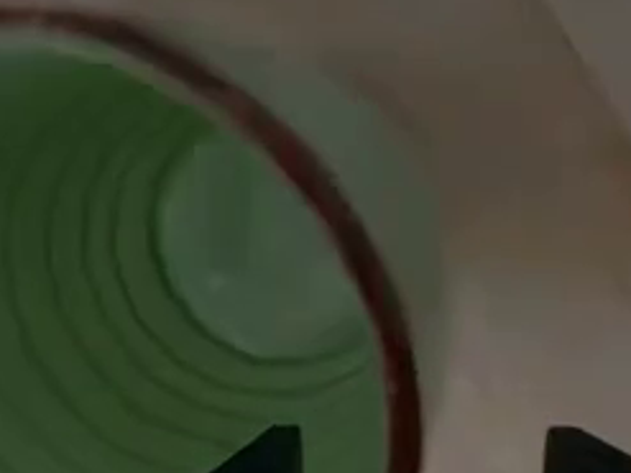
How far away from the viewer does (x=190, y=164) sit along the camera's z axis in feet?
0.632

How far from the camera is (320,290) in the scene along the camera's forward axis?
19.3 centimetres

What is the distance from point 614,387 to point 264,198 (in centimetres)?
9.1

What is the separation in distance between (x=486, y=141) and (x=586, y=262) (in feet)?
0.112

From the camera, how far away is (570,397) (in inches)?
7.30

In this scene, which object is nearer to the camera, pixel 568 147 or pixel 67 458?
pixel 67 458

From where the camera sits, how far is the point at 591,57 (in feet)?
0.562

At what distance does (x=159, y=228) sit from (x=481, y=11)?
85mm

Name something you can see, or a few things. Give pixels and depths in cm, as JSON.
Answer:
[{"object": "green mug", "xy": [52, 346], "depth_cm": 15.1}]

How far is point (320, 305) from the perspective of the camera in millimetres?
194

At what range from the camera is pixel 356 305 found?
0.631ft

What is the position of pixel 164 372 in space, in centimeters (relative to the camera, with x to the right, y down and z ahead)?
(-3.2, 2.9, 17.6)

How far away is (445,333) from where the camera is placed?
19.0 cm

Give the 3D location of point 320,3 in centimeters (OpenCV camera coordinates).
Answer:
(0.1, -4.9, 18.3)

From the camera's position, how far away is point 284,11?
0.185 metres

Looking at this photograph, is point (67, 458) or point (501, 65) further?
point (501, 65)

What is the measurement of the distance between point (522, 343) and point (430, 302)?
0.023m
